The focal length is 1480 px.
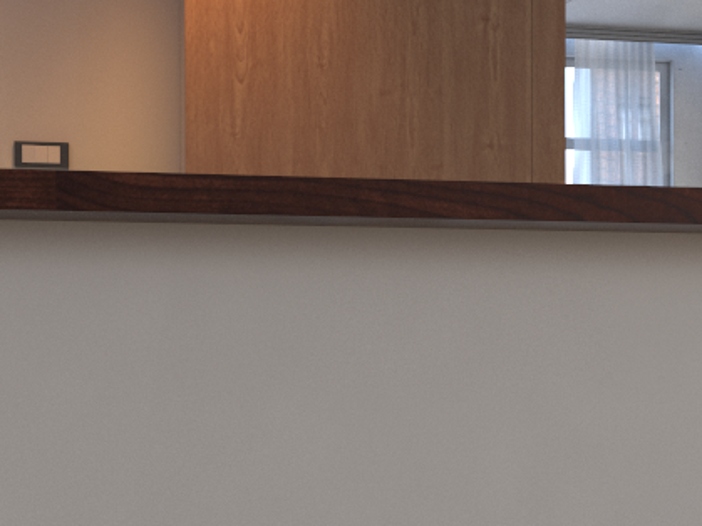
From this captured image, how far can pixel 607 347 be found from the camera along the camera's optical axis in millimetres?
2082

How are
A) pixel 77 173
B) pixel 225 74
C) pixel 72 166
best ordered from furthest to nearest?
pixel 72 166 → pixel 225 74 → pixel 77 173

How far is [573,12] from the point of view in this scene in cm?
1331

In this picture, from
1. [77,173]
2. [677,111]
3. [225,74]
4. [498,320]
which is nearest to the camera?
[77,173]

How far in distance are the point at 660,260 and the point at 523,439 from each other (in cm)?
33

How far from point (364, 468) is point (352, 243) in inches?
12.1

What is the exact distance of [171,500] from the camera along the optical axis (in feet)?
6.51

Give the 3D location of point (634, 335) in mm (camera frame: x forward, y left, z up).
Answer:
(2090, -403, -103)

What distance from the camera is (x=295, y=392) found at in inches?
79.4

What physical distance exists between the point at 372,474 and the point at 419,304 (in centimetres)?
24

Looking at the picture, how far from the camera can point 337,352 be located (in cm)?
203

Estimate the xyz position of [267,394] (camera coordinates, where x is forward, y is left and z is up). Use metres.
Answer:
(2.01, 0.11, -0.18)

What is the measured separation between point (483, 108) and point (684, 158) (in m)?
10.3

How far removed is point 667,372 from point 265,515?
0.60 meters

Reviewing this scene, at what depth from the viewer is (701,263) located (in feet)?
6.93

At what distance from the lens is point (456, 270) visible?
206 centimetres

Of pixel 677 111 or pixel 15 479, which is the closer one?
pixel 15 479

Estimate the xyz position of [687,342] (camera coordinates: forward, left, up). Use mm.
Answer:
(2100, -484, -113)

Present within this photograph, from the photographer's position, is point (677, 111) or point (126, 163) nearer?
point (126, 163)

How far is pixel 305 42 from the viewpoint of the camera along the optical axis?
13.8ft

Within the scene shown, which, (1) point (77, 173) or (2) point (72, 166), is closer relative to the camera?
(1) point (77, 173)

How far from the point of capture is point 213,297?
2012 millimetres

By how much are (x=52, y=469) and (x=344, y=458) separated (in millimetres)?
383
